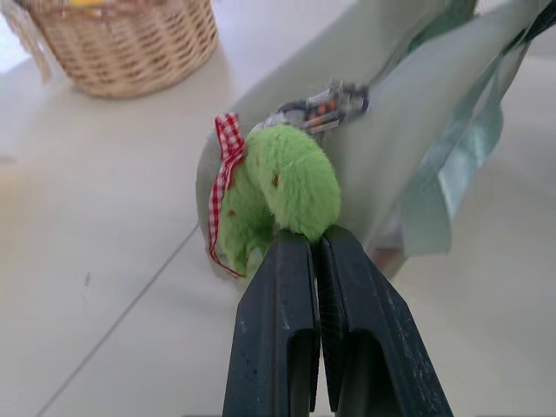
The distance between the lens and the keychain seen at <334, 108> is 4in.
In this photo, of the spot at pixel <202, 53> and the spot at pixel <260, 238>, the more distant one is the spot at pixel <202, 53>.
The offset in depth of the spot at pixel <42, 35> relative to the red-checked ribbon seen at <228, 165> is 9in.
The spot at pixel <283, 274> sits 3in from the camera.
Out of the spot at pixel <139, 29> and the spot at pixel <324, 102>, the one further from the camera is the spot at pixel <139, 29>.
The distance separating the red-checked ribbon seen at <228, 165> and the spot at pixel <42, 35> is roughly 13in.
In camera coordinates, the spot at pixel <161, 249> has a depth of 11in.
Measured point to point, the spot at pixel <260, 238> and the keychain seen at <334, 108> are 2in apart.
